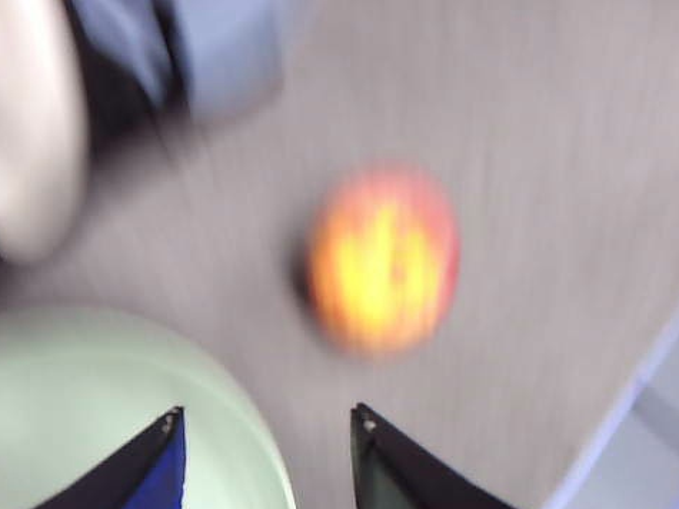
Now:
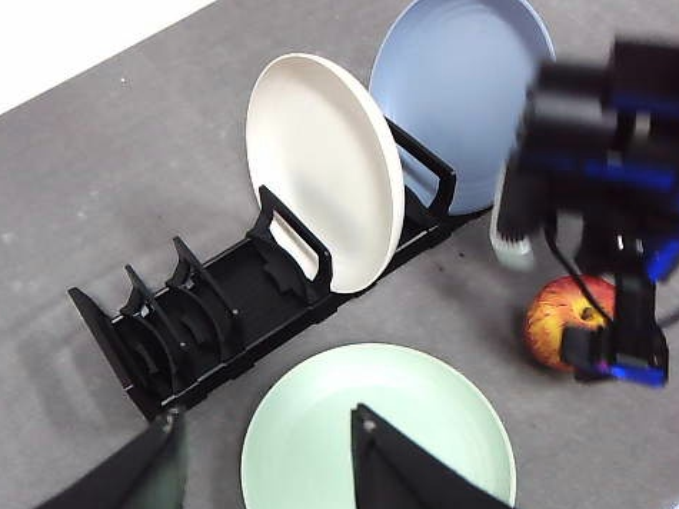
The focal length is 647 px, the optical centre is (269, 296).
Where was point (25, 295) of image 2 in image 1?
out of view
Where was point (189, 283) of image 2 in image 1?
out of view
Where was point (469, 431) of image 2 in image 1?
[233, 471]
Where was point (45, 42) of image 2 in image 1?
out of view
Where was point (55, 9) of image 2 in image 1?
out of view
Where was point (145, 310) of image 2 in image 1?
out of view
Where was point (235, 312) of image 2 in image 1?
out of view
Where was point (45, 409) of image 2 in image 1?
out of view
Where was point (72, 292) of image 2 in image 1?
out of view
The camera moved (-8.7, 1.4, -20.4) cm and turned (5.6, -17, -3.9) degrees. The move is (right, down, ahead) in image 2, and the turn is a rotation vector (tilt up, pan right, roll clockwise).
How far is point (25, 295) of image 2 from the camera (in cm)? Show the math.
Same point in image 1: out of view, so can't triangulate
Depth ≈ 65.9 cm
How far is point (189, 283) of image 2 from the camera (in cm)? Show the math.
Same point in image 1: out of view, so can't triangulate
Depth ≈ 60.4 cm
